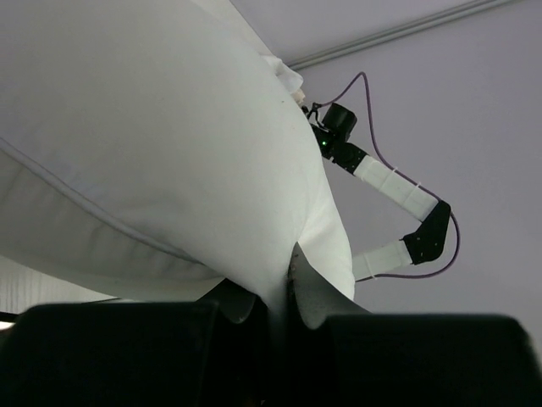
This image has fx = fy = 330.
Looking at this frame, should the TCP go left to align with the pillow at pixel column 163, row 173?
Yes

